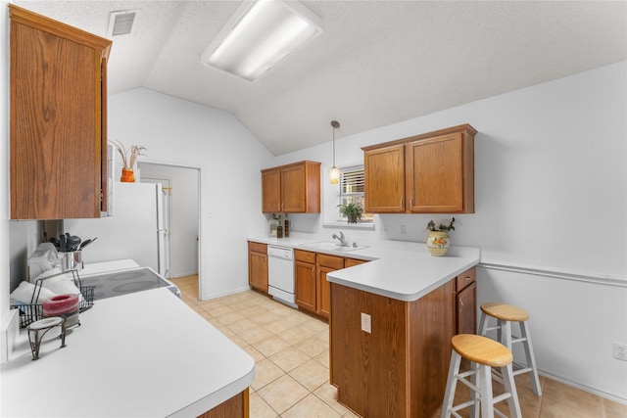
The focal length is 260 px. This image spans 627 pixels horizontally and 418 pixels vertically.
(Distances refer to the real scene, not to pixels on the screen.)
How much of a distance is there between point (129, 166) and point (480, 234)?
4.04m

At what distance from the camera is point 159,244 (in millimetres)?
2957

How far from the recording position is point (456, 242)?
109 inches

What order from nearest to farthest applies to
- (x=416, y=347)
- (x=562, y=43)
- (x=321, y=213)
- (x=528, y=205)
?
(x=416, y=347)
(x=562, y=43)
(x=528, y=205)
(x=321, y=213)

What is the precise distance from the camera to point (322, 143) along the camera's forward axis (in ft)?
13.5

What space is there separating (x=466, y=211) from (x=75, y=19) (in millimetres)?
3142

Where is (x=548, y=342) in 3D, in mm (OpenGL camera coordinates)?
(1992, -1131, -2215)

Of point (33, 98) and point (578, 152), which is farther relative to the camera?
point (578, 152)

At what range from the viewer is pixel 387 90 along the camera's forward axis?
9.39 feet

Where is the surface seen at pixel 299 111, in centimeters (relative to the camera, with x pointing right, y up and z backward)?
(-20, 138, -369)

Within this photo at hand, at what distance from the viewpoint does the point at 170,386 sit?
0.75 m

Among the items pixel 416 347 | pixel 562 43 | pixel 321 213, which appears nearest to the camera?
pixel 416 347

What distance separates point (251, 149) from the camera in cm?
468

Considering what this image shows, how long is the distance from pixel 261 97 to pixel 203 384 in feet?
11.7

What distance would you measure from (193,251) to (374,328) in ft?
17.0

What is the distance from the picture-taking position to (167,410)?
0.66m

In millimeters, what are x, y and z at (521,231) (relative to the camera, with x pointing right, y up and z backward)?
(1884, -204, -2361)

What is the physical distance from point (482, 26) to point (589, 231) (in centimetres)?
180

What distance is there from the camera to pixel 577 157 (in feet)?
6.91

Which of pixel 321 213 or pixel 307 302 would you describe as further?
pixel 321 213

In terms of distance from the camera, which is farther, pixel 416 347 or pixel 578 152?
pixel 578 152

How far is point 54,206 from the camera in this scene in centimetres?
89

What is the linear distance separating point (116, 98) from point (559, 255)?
16.5 feet
